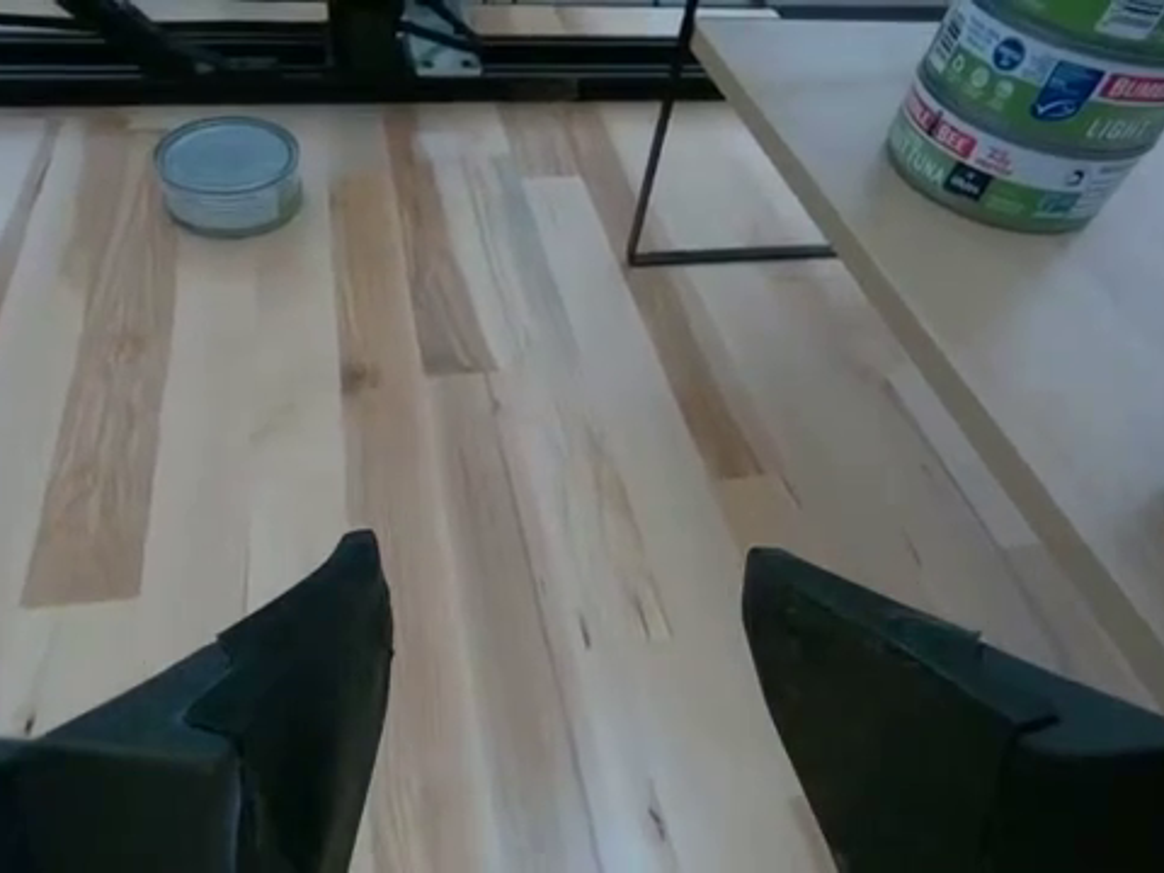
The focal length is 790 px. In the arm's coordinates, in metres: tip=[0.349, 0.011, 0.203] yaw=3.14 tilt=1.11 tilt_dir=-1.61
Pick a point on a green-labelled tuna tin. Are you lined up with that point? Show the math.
Green-labelled tuna tin: pixel (1017, 190)
Going straight down, the gripper lands: below the picture
Error right in the picture ~ 0.174 m
Error up in the picture ~ 0.194 m
Picture right, in the arm's axes = (cos(yaw), sin(yaw)) = (cos(3.14), sin(3.14)) = (-1.000, 0.002)
Picture up, in the arm's axes = (-sin(yaw), cos(yaw)) = (-0.002, -1.000)
Move = error right * picture right + error up * picture up = 0.174 * (-1.000, 0.002) + 0.194 * (-0.002, -1.000) = (-0.174, -0.194) m
Goal = tip + move = (0.349, 0.011) + (-0.174, -0.194) = (0.175, -0.183) m
Length of the move = sqrt((-0.174)**2 + (-0.194)**2) = 0.261 m
Lined up (within 0.02 m)? 0.261 >= 0.02, so no
